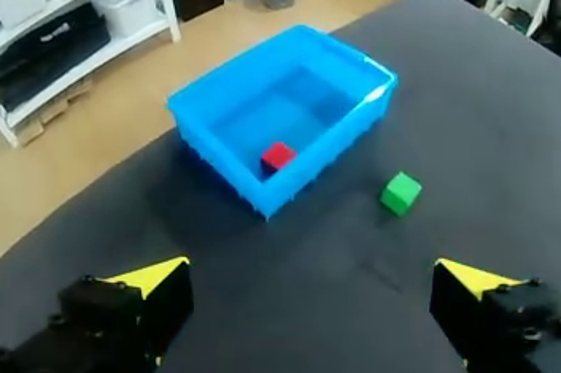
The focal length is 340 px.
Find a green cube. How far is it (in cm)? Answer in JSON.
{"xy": [402, 189], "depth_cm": 34.1}
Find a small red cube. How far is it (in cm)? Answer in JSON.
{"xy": [280, 149], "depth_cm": 36.2}
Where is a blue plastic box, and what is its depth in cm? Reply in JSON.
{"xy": [304, 91], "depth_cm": 46.6}
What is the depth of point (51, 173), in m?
1.17
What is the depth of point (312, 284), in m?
0.30
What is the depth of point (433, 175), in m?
0.39
